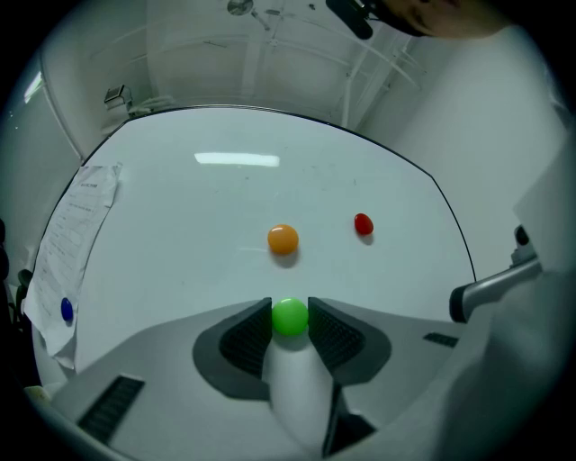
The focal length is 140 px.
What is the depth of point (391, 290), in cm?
13.2
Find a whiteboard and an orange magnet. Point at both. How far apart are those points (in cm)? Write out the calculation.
Whiteboard: at (225, 206), depth: about 13.4 cm
Orange magnet: at (283, 239), depth: about 12.2 cm
Difference across the image: about 7.0 cm
Depth difference = 13.4 - 12.2 = 1.2 cm
Total distance = sqrt(difference across the image^2 + depth difference^2) = sqrt(7.0^2 + 1.2^2) = 7.1 cm
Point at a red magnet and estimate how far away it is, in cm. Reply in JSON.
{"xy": [363, 223], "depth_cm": 15.4}
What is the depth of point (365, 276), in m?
0.133
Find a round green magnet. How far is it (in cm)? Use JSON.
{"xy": [291, 315], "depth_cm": 9.8}
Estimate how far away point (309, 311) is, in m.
0.101
